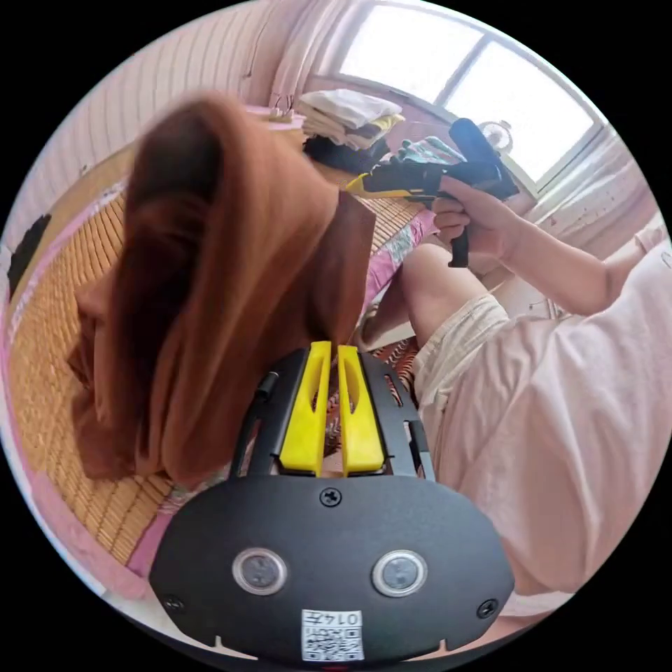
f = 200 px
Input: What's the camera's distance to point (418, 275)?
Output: About 34.9 cm from the camera.
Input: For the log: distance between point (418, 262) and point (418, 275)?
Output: That's roughly 3.2 cm.
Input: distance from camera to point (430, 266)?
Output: About 33.6 cm.
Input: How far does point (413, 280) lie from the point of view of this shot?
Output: Estimated at 35.5 cm.
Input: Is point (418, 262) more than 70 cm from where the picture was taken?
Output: nope
